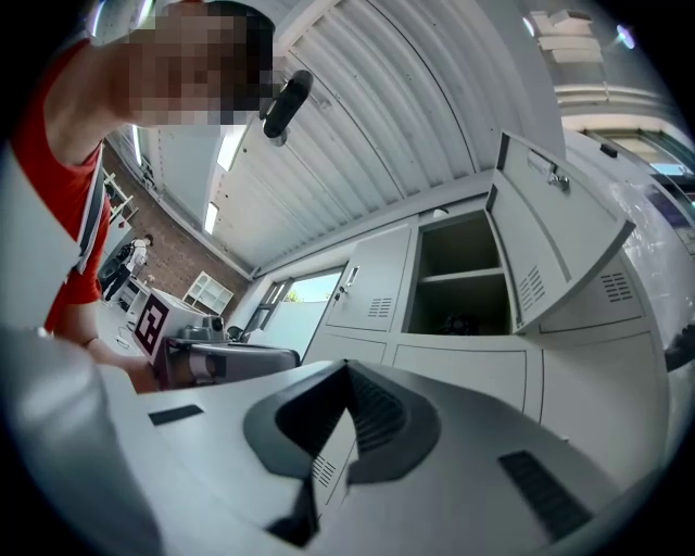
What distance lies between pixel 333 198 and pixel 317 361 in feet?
6.084

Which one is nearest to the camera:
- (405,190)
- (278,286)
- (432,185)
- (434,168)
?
(434,168)

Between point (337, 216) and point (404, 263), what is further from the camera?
point (337, 216)

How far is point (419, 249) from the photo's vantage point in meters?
0.542

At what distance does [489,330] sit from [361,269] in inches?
21.76

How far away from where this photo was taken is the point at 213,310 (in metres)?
3.505

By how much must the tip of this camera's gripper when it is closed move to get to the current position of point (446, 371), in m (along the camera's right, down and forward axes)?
(0.193, 0.124, 0.155)

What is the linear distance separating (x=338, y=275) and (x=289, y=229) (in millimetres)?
1169

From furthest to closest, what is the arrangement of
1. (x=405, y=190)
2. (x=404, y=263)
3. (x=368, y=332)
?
1. (x=405, y=190)
2. (x=404, y=263)
3. (x=368, y=332)

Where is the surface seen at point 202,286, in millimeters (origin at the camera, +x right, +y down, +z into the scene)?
(-3749, 168, 3346)

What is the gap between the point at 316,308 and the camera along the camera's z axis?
7.085 ft

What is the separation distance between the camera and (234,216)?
274.0cm

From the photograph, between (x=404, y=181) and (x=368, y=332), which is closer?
(x=368, y=332)

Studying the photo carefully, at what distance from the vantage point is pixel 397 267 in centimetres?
52.5

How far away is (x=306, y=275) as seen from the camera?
300.1cm

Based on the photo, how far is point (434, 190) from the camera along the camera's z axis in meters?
1.322

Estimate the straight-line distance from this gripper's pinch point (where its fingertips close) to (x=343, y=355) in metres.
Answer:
0.367

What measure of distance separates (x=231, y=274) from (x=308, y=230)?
3.178 metres

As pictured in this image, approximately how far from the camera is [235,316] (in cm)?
352.9

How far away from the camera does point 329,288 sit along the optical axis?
234.0 centimetres

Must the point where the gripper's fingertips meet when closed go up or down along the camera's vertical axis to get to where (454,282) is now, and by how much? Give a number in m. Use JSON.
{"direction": "up", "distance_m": 0.043}

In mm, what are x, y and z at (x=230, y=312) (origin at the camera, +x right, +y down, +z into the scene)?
(-3254, 895, 3869)

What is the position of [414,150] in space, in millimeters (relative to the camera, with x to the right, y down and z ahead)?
(564, -1129, 1156)

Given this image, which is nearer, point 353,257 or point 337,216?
point 353,257

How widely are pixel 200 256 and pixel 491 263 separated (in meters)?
5.424

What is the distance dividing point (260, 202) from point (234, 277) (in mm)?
2866

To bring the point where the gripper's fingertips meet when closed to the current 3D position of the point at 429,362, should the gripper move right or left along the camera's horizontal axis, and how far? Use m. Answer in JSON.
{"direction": "right", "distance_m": 0.170}
